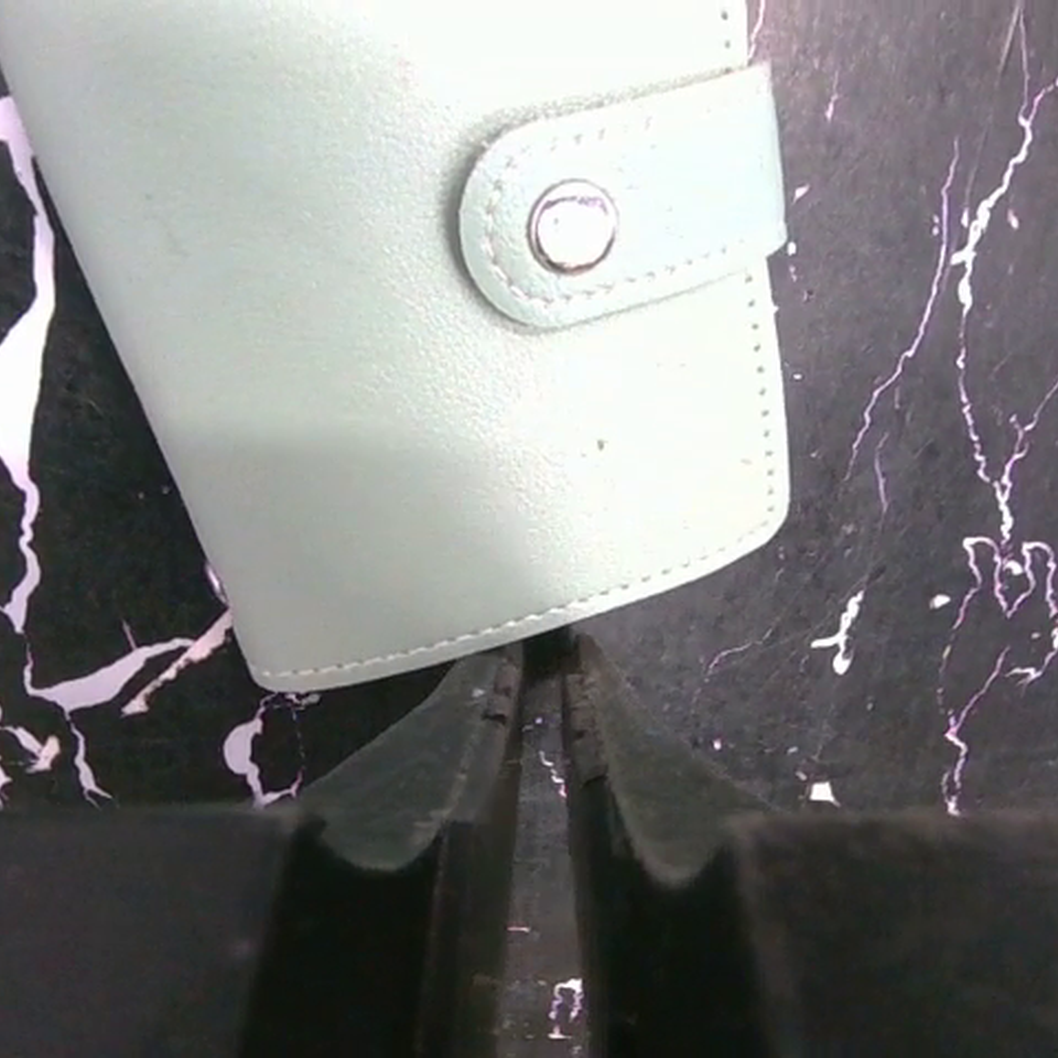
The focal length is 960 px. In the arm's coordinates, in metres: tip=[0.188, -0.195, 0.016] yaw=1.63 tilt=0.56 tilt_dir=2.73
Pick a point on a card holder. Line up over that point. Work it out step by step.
Card holder: at (422, 208)
Where the gripper would land: (534, 647)
Offset right in the picture ≈ -0.018 m
Offset up in the picture ≈ 0.067 m
Picture right, in the arm's axes = (cos(yaw), sin(yaw)) = (cos(1.63), sin(1.63)) = (-0.059, 0.998)
Picture up, in the arm's axes = (-sin(yaw), cos(yaw)) = (-0.998, -0.059)
Move = offset right · picture right + offset up · picture up = -0.018 · (-0.059, 0.998) + 0.067 · (-0.998, -0.059) = (-0.066, -0.022) m
New position = tip + move = (0.188, -0.195) + (-0.066, -0.022) = (0.122, -0.217) m
Length of the move = √((-0.066)² + (-0.022)²) = 0.070 m
Lined up before the move (within 0.02 m)? 0.070 ≥ 0.02, so no
